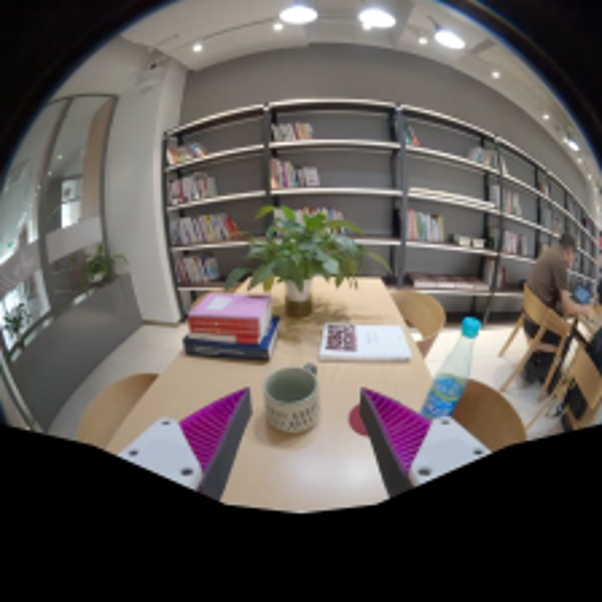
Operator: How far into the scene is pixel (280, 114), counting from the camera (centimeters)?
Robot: Roughly 168.1 centimeters.
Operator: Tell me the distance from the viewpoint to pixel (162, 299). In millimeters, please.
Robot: I'd say 2212 millimeters.
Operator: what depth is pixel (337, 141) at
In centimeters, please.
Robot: 149.7 centimeters or so.
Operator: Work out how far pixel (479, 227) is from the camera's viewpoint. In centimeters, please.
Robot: Around 182.1 centimeters.
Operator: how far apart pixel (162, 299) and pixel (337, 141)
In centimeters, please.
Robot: Estimated: 226.7 centimeters.
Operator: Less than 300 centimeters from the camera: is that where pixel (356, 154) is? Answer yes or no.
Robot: yes
